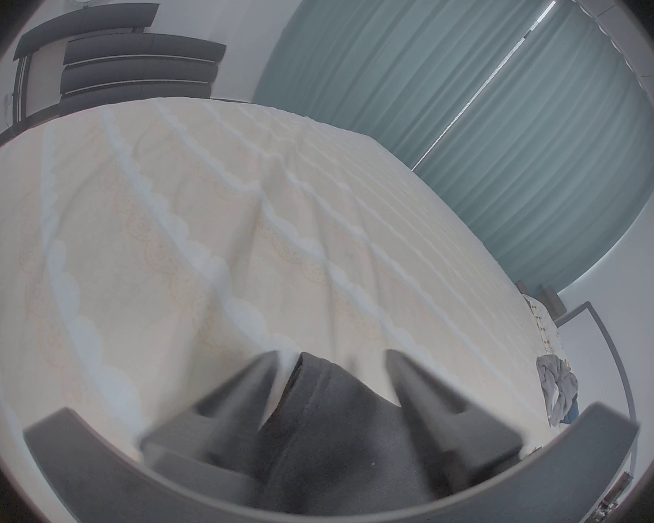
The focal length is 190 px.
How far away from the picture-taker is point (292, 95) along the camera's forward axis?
1315 mm

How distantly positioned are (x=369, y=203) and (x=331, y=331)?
225 millimetres

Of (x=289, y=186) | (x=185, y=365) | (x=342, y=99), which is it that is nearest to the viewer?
(x=185, y=365)

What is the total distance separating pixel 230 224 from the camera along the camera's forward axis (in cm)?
12.9

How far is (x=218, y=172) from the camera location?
0.521ft

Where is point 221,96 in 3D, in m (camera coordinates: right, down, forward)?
(-0.911, -1.417, 1.188)

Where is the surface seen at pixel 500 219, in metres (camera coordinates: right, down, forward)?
(1.251, -0.298, 1.070)

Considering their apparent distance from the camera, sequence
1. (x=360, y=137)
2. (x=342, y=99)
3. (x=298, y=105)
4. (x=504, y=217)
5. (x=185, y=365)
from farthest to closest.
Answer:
(x=298, y=105) > (x=342, y=99) > (x=504, y=217) > (x=360, y=137) > (x=185, y=365)

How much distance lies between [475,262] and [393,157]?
0.66 m

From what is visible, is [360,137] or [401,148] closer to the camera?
[360,137]

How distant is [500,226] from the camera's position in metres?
1.09

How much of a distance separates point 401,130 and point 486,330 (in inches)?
53.79

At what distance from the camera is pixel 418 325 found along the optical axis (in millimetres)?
174

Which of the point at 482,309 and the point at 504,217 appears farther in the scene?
the point at 504,217

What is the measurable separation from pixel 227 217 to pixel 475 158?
1509mm

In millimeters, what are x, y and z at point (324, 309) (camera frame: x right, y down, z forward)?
(-2, 33, 130)

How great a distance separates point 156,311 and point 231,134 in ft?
0.80

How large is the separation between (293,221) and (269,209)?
0.95 inches

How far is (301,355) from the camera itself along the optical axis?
0.318 feet

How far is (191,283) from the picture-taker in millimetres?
93

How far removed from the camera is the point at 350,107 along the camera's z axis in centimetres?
118.7

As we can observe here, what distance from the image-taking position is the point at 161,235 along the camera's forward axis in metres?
0.10

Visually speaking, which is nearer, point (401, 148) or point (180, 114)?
point (180, 114)
